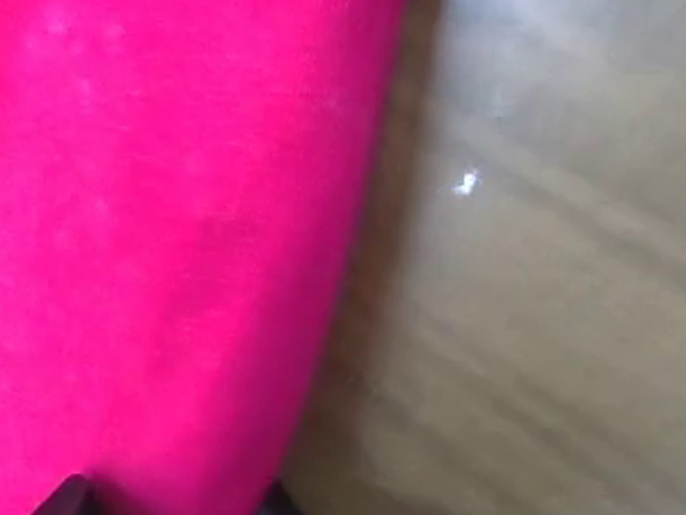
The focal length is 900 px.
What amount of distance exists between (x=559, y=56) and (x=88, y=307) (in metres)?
0.08

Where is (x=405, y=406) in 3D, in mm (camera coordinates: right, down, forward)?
(9, 22, 135)

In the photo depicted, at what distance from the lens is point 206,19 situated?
127 mm

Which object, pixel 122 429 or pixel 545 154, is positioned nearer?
pixel 545 154

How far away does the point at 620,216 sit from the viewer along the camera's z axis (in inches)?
4.75

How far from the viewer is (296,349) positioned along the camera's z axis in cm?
13.3

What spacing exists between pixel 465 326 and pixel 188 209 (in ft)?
0.14

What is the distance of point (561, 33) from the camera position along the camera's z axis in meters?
0.12

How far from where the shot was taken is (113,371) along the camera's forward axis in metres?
0.14

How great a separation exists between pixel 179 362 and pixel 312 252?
2.8 cm

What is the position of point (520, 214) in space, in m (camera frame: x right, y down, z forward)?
(0.023, -0.005, 0.124)

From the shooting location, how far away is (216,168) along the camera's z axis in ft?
0.43

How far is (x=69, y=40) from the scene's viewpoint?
0.440ft

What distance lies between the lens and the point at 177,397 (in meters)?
0.14

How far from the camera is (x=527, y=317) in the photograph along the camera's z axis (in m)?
0.13

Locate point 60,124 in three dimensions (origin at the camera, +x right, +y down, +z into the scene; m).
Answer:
(-0.044, -0.021, 0.138)

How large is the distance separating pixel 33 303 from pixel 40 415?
0.065ft

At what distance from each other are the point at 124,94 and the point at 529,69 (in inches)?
2.21

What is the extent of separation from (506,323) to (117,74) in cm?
6.6
